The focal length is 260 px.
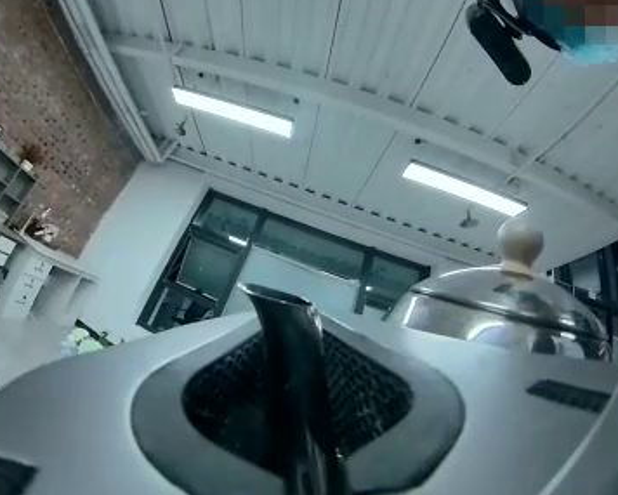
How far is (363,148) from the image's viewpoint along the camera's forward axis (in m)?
2.44

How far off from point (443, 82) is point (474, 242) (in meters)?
2.64

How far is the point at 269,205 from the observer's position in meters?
3.73

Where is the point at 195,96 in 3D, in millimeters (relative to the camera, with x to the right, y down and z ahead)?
(-985, -1269, 1863)

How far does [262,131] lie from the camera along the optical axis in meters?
2.63

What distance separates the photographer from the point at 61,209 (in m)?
2.27

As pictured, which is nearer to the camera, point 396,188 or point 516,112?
point 516,112

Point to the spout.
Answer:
(285, 332)

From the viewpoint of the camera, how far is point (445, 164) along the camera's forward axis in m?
2.31

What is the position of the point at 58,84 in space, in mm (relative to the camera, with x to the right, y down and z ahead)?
(-2435, -1421, 1532)

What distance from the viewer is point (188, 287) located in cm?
337.8

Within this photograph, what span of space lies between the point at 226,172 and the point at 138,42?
2.05 m

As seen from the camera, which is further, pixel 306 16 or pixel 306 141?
pixel 306 141

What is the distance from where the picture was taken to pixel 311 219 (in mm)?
3748

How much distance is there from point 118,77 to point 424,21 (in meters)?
2.77

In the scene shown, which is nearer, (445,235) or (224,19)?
(224,19)

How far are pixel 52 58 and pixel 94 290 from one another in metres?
2.72

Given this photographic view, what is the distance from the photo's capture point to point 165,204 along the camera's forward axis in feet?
10.82
